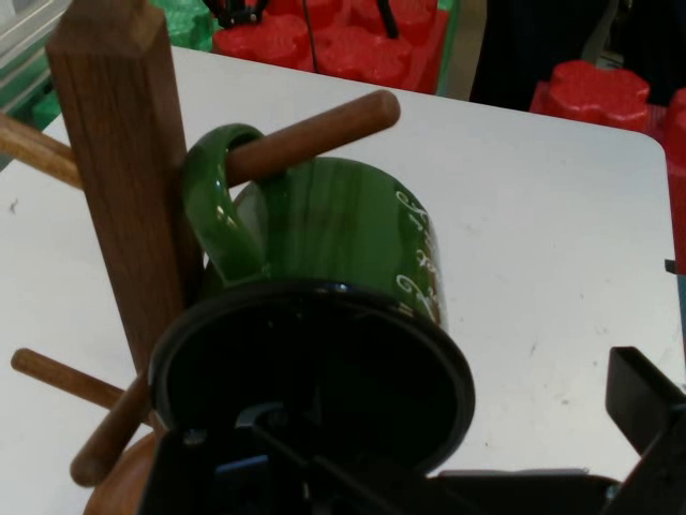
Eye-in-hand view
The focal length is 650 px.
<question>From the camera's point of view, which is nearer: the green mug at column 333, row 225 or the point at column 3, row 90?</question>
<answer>The green mug at column 333, row 225 is closer to the camera.</answer>
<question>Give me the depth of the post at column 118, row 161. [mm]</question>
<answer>It's roughly 156 millimeters from the lens.</answer>
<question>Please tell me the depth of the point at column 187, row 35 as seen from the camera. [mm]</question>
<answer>I'd say 930 millimeters.</answer>
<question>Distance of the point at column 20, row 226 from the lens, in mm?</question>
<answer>550 millimeters, roughly.</answer>
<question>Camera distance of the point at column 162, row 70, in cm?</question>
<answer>The camera is 15 centimeters from the point at column 162, row 70.</answer>
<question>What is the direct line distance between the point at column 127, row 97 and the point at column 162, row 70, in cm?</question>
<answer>1 centimeter or so.</answer>
